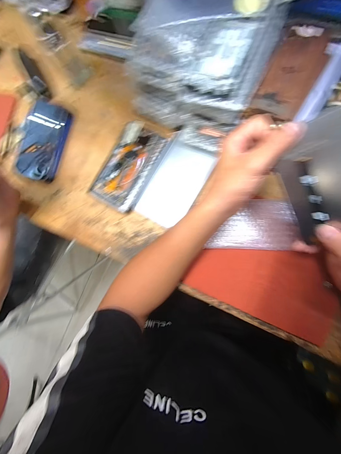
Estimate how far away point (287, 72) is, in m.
0.280
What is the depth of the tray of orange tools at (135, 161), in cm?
38.0
